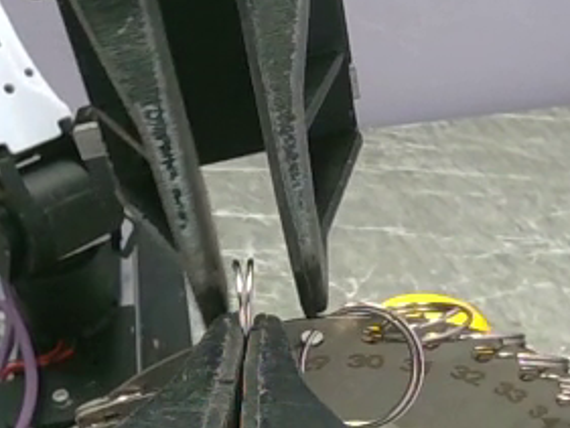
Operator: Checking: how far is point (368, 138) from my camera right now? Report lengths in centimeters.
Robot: 80.2 centimeters
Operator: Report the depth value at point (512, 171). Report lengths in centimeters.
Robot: 73.6 centimeters
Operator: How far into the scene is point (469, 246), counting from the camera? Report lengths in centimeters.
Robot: 63.7 centimeters
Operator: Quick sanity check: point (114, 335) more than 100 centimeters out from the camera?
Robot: no
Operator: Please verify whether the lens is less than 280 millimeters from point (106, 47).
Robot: yes
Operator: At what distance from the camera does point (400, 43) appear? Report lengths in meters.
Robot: 0.815 meters
